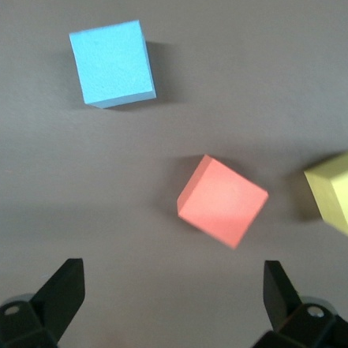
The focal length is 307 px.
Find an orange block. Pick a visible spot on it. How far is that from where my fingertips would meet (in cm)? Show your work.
Where the fingertips would meet: at (173, 277), depth ≈ 16.4 cm
Orange block: at (221, 201), depth ≈ 28.2 cm
Ahead = object depth − fingertip depth = 28.2 − 16.4 = 11.8 cm
Right of the fingertips ≈ 3.8 cm
Down from the fingertips ≈ -2.6 cm
Straight-line distance = √(ahead² + right² + down²) = √(11.8² + 3.8² + (-2.6)²) = 12.7 cm
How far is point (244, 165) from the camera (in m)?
0.338
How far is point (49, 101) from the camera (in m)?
0.318
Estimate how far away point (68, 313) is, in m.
0.133
